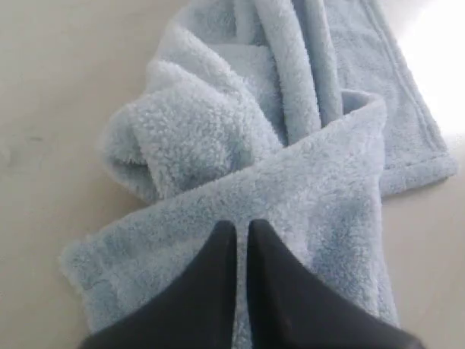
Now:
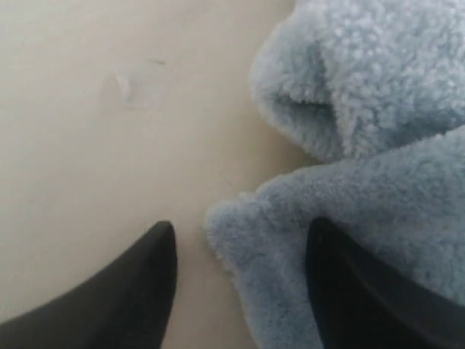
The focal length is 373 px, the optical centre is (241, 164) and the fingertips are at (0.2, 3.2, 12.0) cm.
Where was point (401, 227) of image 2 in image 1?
[193, 242]
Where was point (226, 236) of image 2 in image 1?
[74, 268]
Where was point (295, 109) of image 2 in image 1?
[130, 169]
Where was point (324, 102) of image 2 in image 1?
[144, 163]
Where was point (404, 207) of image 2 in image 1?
[192, 227]
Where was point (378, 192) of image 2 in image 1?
[177, 219]
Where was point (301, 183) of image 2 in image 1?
[128, 223]
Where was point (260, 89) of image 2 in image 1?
[101, 155]
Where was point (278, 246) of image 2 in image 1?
[115, 274]
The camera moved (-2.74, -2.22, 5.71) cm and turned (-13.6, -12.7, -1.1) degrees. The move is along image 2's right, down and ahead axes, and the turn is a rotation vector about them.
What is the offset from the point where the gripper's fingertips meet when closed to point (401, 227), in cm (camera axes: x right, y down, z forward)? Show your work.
Same point in image 1: (193, 242)
Lens distortion: small
With the camera's turn undone = (193, 242) rotated by (13.6, 12.7, 1.1) degrees = (276, 152)
Shift in x = 276 - 401 = -125 px
Pixels from centre = 276 - 241 = 35 px
Depth = (focal length * move right - pixels from centre * move ahead) / shift = (373 * (-2.74) - 35 * 5.71) / (-125) = (-1022.02 - 199.85) / (-125) = -1221.87 / (-125) = 9.8 cm
Right of the camera = (x - centre x) * depth / focal length = (401 - 241) * 9.8 / 373 = 4.2 cm
Down from the camera = (y - centre y) * depth / focal length = (227 - 164) * 9.8 / 373 = 1.7 cm
Offset = (right, down, depth) - fingertips = (4.2, 1.7, 9.8) - (0.2, 3.2, 12.0) = (4.0, -1.5, -2.2) cm
Would the fingertips close on that exact spot? no
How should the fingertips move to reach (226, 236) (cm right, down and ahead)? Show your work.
Same point in image 1: (74, 268)
Lens distortion: small
With the camera's turn undone = (74, 268) rotated by (13.6, 12.7, 1.1) degrees = (169, 171)
Shift in y = 171 - 236 = -65 px
Pixels from centre = 171 - 164 = 7 px
Depth = (focal length * move down - pixels from centre * move ahead) / shift = (373 * (-2.22) - 7 * 5.71) / (-65) = (-828.06 - 39.97) / (-65) = -868.03 / (-65) = 13.4 cm
Right of the camera = (x - centre x) * depth / focal length = (226 - 241) * 13.4 / 373 = -0.5 cm
Down from the camera = (y - centre y) * depth / focal length = (236 - 164) * 13.4 / 373 = 2.6 cm
Offset = (right, down, depth) - fingertips = (-0.5, 2.6, 13.4) - (0.2, 3.2, 12.0) = (-0.7, -0.6, 1.4) cm
Would the fingertips close on that exact spot? no
